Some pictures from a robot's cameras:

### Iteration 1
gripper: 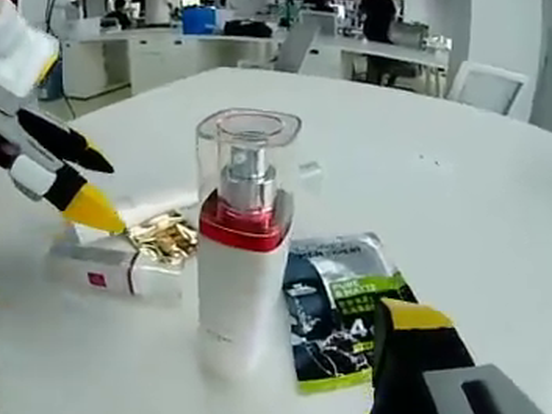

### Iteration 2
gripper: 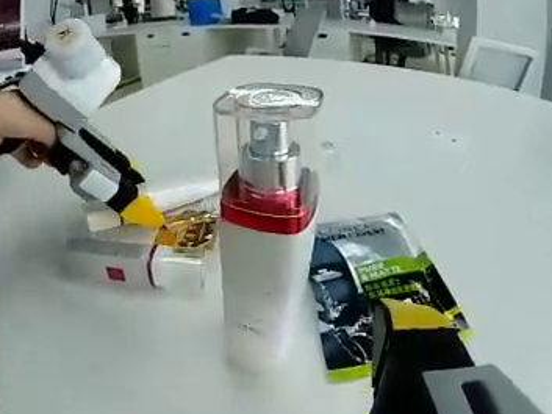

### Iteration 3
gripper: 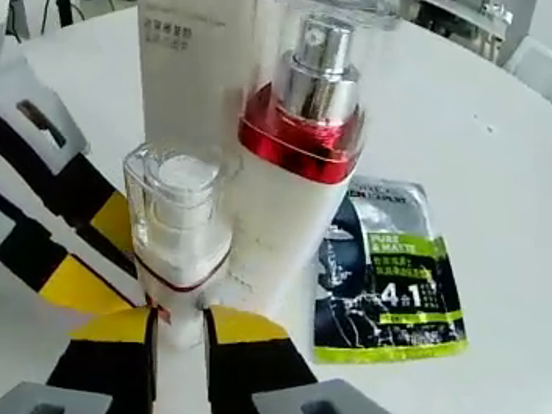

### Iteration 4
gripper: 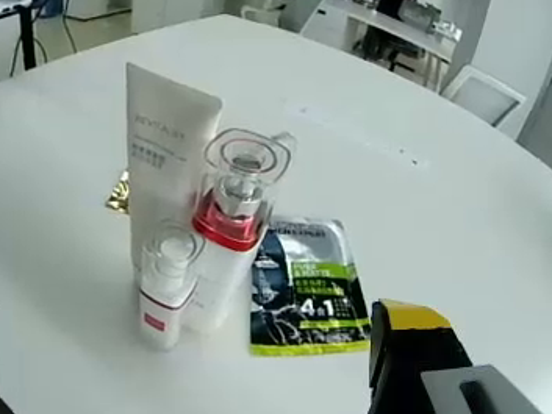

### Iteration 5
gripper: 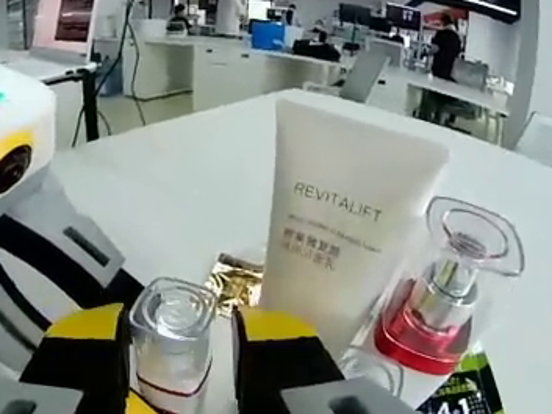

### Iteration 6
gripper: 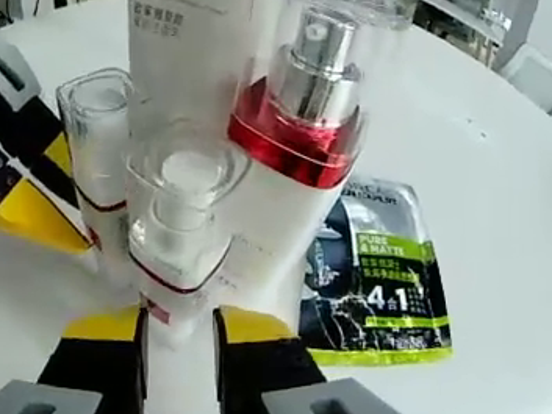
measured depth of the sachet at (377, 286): 0.216 metres
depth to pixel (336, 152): 0.089 metres
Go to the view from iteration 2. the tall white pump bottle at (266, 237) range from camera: 0.130 metres
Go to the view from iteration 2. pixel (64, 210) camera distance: 0.324 metres
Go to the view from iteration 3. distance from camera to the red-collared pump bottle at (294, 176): 0.097 metres
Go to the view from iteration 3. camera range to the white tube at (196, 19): 0.091 metres
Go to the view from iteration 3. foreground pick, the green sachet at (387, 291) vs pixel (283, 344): pixel (283, 344)
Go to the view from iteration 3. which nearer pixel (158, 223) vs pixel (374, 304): pixel (158, 223)
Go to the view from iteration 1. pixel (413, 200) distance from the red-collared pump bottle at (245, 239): 0.343 metres
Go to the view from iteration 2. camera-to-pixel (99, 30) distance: 2.781 metres
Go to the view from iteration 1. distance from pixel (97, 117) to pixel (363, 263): 0.600 metres
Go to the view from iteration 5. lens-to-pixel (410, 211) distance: 0.099 metres
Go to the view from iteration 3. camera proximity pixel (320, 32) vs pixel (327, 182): pixel (320, 32)
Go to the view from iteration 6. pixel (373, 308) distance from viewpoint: 0.205 metres
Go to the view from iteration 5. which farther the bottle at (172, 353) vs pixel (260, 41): pixel (260, 41)
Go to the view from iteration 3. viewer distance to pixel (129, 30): 0.452 metres
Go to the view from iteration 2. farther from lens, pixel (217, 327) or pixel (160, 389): pixel (217, 327)
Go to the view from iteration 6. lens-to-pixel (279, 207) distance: 0.099 metres
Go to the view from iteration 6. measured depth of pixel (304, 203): 0.097 metres
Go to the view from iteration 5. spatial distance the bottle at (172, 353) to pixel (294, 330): 0.044 metres
